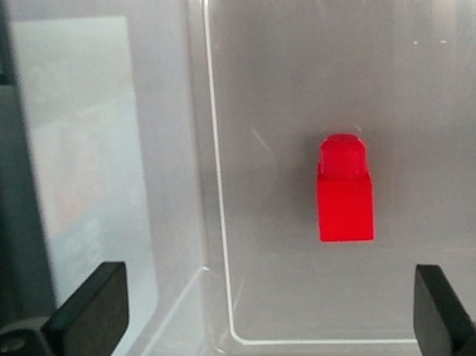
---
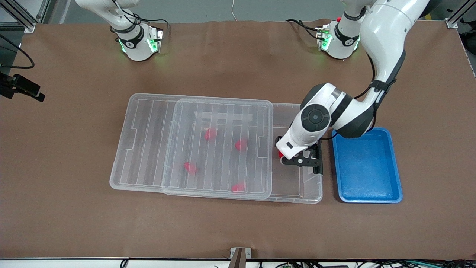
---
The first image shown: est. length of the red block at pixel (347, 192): 6 centimetres.
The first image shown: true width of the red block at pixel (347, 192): 3 centimetres.
